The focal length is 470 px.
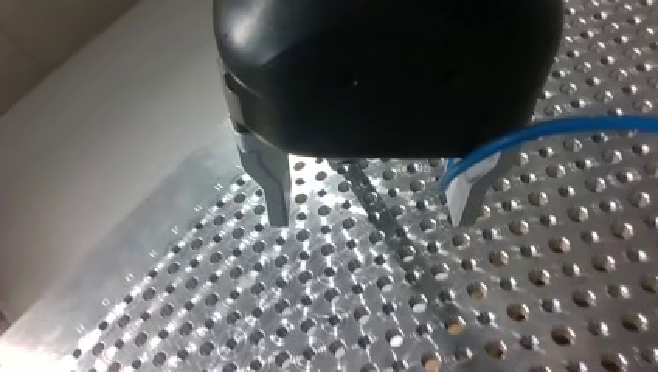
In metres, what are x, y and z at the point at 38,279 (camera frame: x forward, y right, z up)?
(1.351, -0.847, -0.226)

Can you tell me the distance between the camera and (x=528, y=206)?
243 millimetres

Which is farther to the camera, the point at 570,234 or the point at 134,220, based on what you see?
the point at 134,220

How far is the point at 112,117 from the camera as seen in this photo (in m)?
1.75

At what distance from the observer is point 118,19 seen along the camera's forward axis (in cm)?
225.3

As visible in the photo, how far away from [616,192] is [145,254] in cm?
27.5

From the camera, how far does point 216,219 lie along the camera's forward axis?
0.31 metres

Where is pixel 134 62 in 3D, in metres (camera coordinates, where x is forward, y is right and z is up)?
(1.943, -0.821, 0.567)

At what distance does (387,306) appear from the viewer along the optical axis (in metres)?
0.23

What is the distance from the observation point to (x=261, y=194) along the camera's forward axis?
30.7 centimetres

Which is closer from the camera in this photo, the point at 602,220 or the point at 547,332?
the point at 547,332

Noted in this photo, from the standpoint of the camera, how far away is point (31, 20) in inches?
77.93

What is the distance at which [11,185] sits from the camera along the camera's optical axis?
5.579ft

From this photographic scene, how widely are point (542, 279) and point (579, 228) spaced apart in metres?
0.03

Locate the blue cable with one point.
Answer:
(543,130)

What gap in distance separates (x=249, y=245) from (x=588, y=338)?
0.18 metres

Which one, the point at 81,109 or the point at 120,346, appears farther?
the point at 81,109

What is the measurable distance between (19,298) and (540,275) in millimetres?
1500
